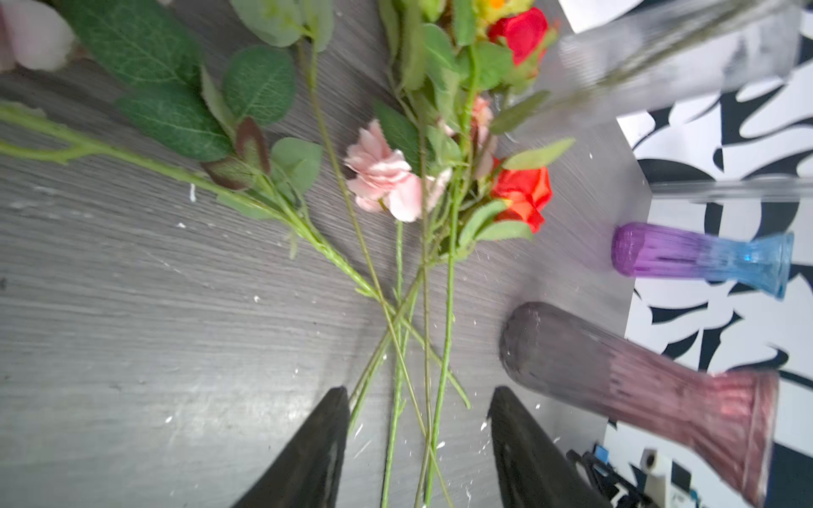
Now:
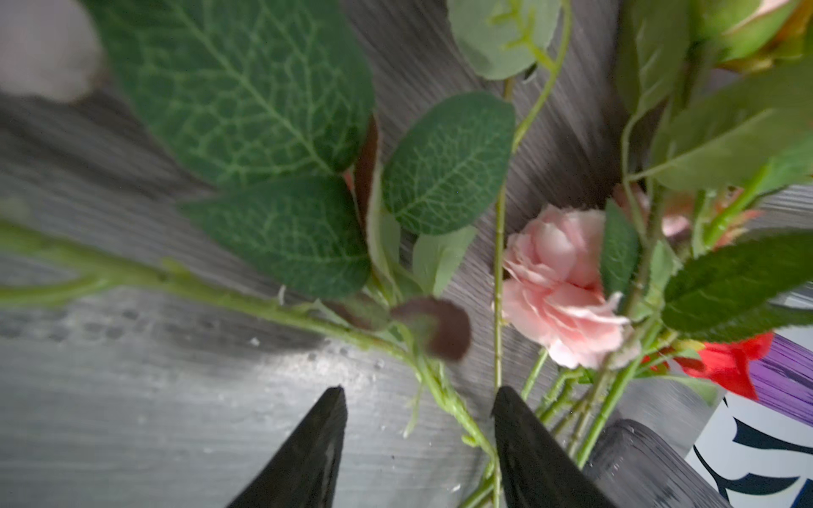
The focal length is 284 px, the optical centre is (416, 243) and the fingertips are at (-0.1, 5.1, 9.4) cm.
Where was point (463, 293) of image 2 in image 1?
[329, 192]
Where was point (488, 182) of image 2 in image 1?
[285, 91]
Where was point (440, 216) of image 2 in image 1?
[264, 113]
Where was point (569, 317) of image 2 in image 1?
[378, 173]
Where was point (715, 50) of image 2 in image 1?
[417, 14]
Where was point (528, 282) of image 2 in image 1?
[359, 167]
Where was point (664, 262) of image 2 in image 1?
[442, 141]
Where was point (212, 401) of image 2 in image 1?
[161, 267]
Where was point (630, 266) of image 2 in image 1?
[414, 142]
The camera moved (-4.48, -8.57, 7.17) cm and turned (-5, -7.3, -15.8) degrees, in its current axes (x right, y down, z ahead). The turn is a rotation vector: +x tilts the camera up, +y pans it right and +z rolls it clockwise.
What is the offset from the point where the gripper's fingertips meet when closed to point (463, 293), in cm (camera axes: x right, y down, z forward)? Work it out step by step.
In image 1: (329, 192)
Lens distortion: small
Corrected for the turn = (329, 192) rotated by (5, 7.3, 15.8) degrees = (386, 151)
Shift in y = 151 − 293 = -142 px
Pixels from centre = 151 − 243 = -92 px
Depth = (focal length × move down − pixels from centre × move ahead) ÷ shift = (284 × (-8.57) − (-92) × 7.17) ÷ (-142) = (-2433.88 − (-659.64)) ÷ (-142) = -1774.24 ÷ (-142) = 12.5 cm
Right of the camera = (x − centre x) × depth ÷ focal length = (463 − 416) × 12.5 ÷ 284 = 2.1 cm
Down from the camera = (y − centre y) × depth ÷ focal length = (293 − 243) × 12.5 ÷ 284 = 2.2 cm
Offset = (right, down, depth) − fingertips = (2.1, 2.2, 12.5) − (-0.1, 5.1, 9.4) = (2.2, -2.9, 3.1) cm
Is that point where the fingertips would close? no
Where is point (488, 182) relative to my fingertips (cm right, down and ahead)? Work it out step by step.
In image 1: (285, 91)
Lens distortion: small, but non-square pixels can throw off triangulation
Depth by eye ≈ 7.5 cm
Right of the camera = (x − centre x) × depth ÷ focal length = (488 − 416) × 7.5 ÷ 284 = 1.9 cm
Down from the camera = (y − centre y) × depth ÷ focal length = (182 − 243) × 7.5 ÷ 284 = -1.6 cm
Offset = (right, down, depth) − fingertips = (1.9, -1.6, 7.5) − (-0.1, 5.1, 9.4) = (2.0, -6.7, -1.9) cm
Is that point where the fingertips would close? no
